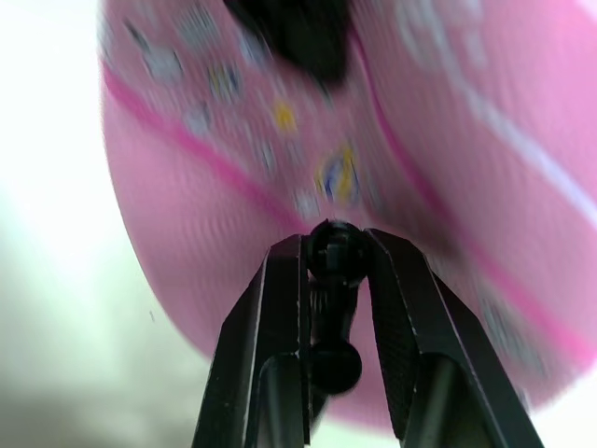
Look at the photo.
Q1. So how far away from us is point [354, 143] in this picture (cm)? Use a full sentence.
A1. The camera sees point [354, 143] at a depth of 10.0 cm.

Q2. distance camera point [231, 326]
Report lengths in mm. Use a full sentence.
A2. The estimated depth of point [231, 326] from the camera is 66 mm.

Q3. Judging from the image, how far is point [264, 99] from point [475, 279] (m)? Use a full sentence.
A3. As the crow flies, point [264, 99] to point [475, 279] is 0.071 m.

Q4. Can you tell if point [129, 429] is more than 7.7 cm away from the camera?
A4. yes

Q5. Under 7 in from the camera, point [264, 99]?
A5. yes

